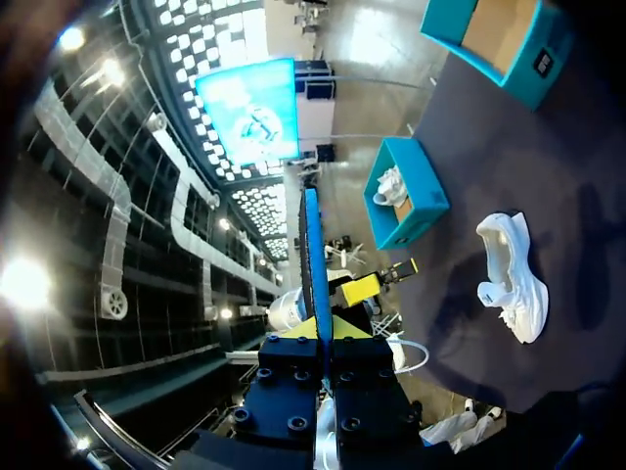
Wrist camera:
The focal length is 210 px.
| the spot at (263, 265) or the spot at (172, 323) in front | the spot at (172, 323) |
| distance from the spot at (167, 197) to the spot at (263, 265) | 4.4 metres |
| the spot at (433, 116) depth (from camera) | 0.5 metres |
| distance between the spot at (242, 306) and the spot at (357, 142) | 6.7 metres |
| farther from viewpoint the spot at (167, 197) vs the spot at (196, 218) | the spot at (196, 218) |
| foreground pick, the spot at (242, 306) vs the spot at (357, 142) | the spot at (357, 142) |
